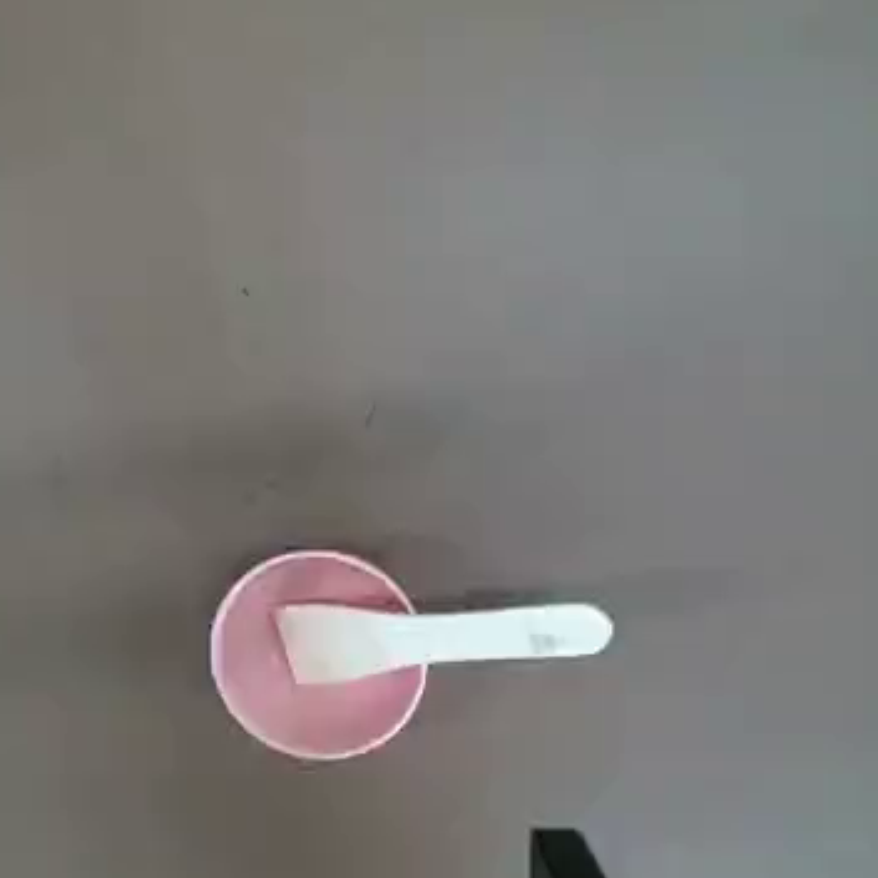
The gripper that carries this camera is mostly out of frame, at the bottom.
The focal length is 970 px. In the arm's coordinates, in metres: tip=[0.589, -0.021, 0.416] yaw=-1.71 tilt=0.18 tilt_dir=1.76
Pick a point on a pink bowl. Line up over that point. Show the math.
Pink bowl: pixel (341, 720)
Going straight down, the gripper lands at: (415, 471)
Offset right in the picture ~ -0.038 m
Offset up in the picture ~ -0.141 m
Picture right, in the arm's axes = (cos(yaw), sin(yaw)) = (cos(-1.71), sin(-1.71)) = (-0.139, -0.990)
Picture up, in the arm's axes = (-sin(yaw), cos(yaw)) = (0.990, -0.139)
Move = offset right * picture right + offset up * picture up = -0.038 * (-0.139, -0.990) + (-0.141) * (0.990, -0.139) = (-0.134, 0.057) m
Goal = tip + move = (0.589, -0.021) + (-0.134, 0.057) = (0.455, 0.036) m
Length of the move = sqrt((-0.134)**2 + 0.057**2) = 0.146 m
Lined up already (within 0.02 m)? 0.146 >= 0.02, so no
